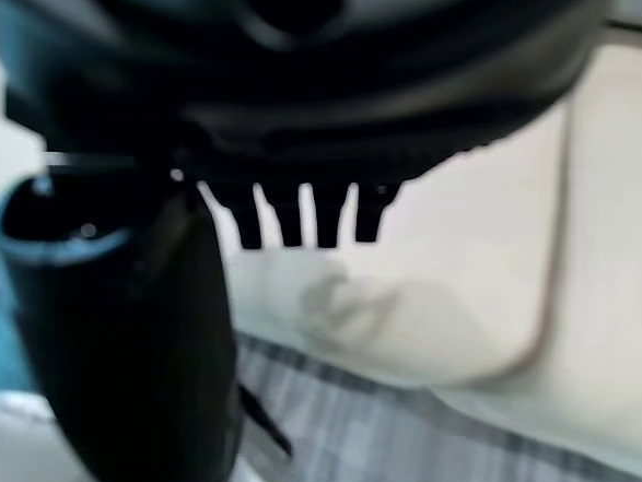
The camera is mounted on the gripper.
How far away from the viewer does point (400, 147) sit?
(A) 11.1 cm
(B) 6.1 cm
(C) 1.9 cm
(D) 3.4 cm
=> B
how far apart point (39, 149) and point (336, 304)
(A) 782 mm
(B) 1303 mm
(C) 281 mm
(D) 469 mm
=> C
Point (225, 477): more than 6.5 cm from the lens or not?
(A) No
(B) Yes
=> B
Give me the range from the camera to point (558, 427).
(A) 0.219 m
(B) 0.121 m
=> A
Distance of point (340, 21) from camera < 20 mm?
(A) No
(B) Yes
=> A
